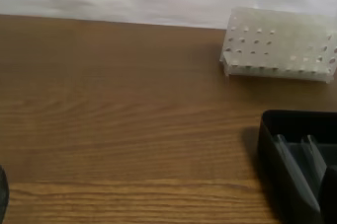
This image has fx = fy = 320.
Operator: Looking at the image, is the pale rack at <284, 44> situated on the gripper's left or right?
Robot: right
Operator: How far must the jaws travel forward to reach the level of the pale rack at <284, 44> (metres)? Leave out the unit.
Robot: 0.382
